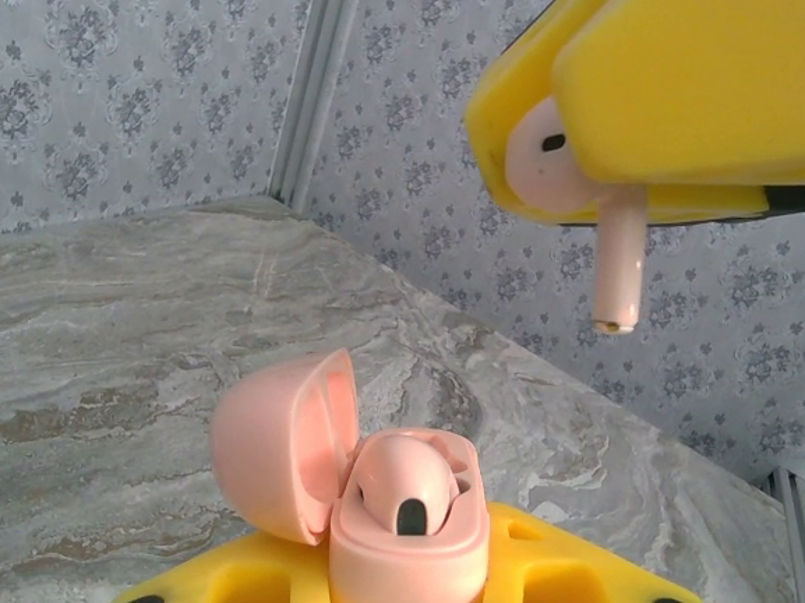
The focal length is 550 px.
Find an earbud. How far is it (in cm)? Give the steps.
Position in the image: (408, 485)
Opposite edges: (369, 448), (443, 522)
Span in pixels = sqrt((443 - 369)^2 + (522 - 448)^2) = 105 px
Physical span ≈ 1.2 cm
Depth = focal length * physical span / span in pixels = 550 * 1.2 / 105 = 6.3 cm
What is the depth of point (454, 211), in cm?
70.2
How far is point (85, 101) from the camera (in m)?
0.494
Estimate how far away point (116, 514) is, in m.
0.303
